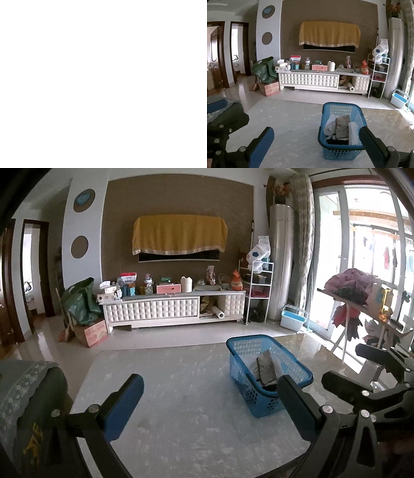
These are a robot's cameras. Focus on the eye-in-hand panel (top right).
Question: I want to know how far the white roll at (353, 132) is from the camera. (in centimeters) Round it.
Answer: Approx. 32 centimeters.

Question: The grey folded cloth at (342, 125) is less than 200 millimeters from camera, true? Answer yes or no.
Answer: No.

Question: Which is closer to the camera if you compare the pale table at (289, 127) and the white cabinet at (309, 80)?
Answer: The pale table.

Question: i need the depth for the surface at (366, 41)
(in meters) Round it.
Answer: Approx. 1.64 meters.

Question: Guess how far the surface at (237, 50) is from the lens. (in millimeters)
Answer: Approx. 3188 millimeters.

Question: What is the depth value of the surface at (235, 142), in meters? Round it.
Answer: Approx. 0.34 meters.

